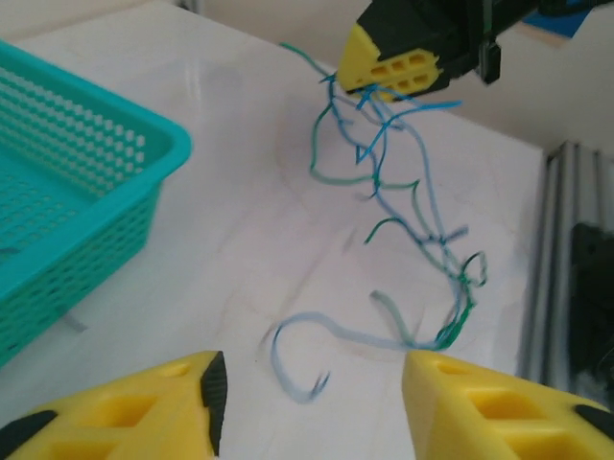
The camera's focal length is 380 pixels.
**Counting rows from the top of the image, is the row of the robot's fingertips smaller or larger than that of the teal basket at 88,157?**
larger

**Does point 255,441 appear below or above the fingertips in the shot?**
below

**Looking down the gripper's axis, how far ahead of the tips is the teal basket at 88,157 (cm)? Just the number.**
23.8

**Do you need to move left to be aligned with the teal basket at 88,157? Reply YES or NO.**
YES

